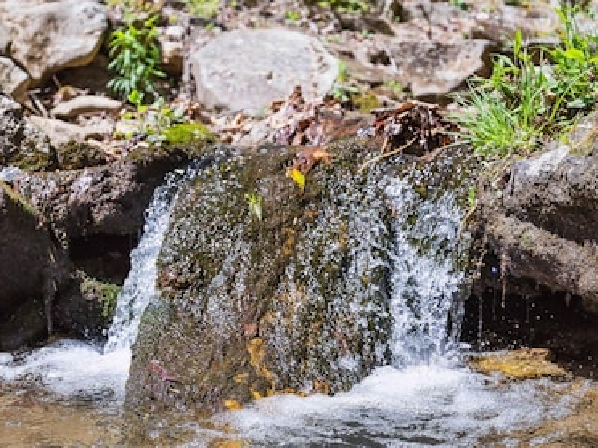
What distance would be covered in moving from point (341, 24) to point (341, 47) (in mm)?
500

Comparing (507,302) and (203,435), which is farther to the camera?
(507,302)

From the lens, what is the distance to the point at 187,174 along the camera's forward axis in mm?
5429

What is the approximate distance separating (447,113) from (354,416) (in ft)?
6.83

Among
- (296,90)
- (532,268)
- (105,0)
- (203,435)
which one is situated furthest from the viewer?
(105,0)

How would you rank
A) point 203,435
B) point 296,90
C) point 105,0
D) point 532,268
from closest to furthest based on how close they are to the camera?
point 203,435 < point 532,268 < point 296,90 < point 105,0

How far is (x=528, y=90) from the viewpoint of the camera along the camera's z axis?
15.2ft

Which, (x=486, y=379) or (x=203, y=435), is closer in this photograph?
(x=203, y=435)

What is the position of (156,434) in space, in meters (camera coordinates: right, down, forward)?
(-0.61, 0.91, 3.72)

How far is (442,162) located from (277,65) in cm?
257

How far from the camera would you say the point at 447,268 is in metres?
4.72

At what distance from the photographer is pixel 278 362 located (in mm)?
4368

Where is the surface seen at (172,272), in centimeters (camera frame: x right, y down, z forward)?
(-70, 27, 480)

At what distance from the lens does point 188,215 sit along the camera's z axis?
509 centimetres

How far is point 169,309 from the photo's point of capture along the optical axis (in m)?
4.64

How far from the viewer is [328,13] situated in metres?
8.48

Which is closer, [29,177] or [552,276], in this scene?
[552,276]

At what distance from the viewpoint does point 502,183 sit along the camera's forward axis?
4.53 m

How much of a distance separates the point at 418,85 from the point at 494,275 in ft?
10.3

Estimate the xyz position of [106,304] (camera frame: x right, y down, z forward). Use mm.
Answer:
(-1131, 473, 5081)

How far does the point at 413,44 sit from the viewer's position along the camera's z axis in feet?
26.6

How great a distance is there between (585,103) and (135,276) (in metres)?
2.66

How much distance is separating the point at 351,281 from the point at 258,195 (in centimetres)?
78
